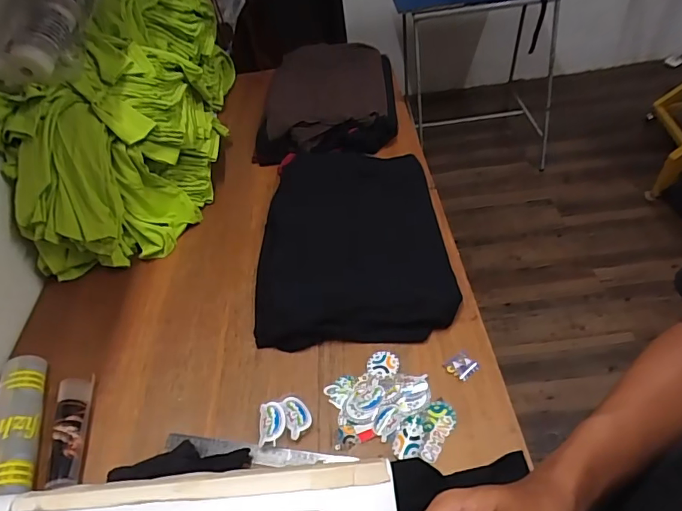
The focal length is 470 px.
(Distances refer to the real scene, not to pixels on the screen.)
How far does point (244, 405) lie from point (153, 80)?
0.697m

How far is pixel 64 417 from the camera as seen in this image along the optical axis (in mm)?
748

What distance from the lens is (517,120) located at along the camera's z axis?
8.662ft

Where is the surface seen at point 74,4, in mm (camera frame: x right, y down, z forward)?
(-598, -564, 1054)

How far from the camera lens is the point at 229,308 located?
91.7 cm

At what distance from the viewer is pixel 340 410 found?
75.8cm

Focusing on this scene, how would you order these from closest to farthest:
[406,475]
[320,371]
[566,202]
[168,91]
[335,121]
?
[406,475], [320,371], [168,91], [335,121], [566,202]

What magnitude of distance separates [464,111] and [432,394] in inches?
86.26

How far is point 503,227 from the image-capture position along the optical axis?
7.079 ft

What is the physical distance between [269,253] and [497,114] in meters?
2.126

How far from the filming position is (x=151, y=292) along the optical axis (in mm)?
974

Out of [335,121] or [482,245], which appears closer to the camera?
[335,121]

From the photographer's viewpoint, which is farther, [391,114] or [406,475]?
[391,114]

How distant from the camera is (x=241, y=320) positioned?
2.938 feet

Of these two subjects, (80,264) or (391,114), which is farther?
(391,114)

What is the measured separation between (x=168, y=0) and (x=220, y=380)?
99.4 centimetres

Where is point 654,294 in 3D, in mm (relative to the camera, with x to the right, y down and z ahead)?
(1221, 152, 1799)

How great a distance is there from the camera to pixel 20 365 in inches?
31.71

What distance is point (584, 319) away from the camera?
68.83 inches

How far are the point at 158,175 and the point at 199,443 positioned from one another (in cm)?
58.4

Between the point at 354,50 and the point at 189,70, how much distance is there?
22.32 inches

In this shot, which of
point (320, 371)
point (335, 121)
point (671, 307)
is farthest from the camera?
point (671, 307)

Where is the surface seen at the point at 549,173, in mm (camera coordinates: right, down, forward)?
(1097, -432, 2438)
